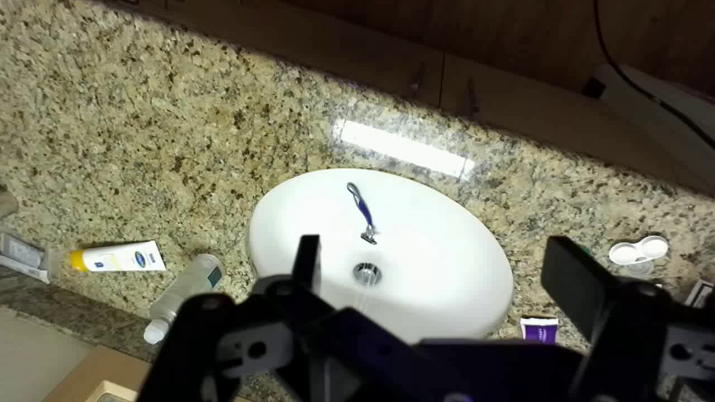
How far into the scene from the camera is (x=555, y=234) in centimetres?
53.9

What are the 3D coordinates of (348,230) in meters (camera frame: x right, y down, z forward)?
(-0.013, 0.044, 0.646)

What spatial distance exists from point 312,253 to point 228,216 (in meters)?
0.54

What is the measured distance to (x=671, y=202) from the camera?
488mm

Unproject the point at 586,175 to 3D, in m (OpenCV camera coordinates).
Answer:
(0.277, -0.034, 0.495)

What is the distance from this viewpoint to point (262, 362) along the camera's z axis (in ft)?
0.37

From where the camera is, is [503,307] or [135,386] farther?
[135,386]

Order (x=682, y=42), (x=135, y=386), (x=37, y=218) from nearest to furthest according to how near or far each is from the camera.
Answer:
1. (x=135, y=386)
2. (x=37, y=218)
3. (x=682, y=42)

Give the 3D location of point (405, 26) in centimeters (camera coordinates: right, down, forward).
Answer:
(15.2, -55.3, 128.3)

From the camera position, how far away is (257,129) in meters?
0.56

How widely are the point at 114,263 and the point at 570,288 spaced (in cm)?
75.6

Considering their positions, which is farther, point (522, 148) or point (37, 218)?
point (37, 218)

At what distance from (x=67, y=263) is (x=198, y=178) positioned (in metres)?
0.37

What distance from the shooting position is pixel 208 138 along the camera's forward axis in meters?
0.58

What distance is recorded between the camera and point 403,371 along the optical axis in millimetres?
78

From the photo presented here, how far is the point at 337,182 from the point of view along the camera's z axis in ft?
1.92

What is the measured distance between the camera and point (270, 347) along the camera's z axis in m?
0.11

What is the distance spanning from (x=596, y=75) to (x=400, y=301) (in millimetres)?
978

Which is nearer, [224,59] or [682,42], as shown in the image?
[224,59]

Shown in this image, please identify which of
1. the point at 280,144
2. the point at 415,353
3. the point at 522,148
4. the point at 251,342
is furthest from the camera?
the point at 280,144

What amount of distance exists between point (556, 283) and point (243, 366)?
11.3 cm

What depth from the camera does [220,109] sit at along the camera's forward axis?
0.56 m

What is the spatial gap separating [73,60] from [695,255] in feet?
2.82
